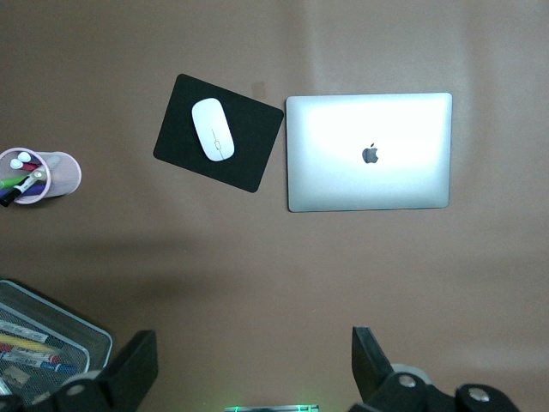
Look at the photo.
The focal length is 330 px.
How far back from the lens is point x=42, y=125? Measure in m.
0.613

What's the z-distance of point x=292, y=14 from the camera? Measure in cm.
58.7

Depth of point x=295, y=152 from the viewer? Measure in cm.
61.4

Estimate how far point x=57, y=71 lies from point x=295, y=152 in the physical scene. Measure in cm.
45.7

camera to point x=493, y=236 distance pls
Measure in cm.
64.0

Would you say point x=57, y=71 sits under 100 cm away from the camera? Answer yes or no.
yes

